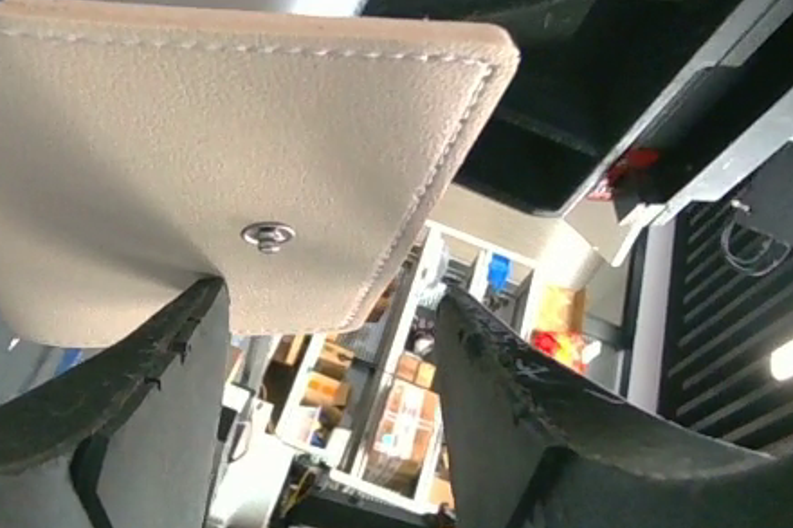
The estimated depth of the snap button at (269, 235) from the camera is 12 centimetres.
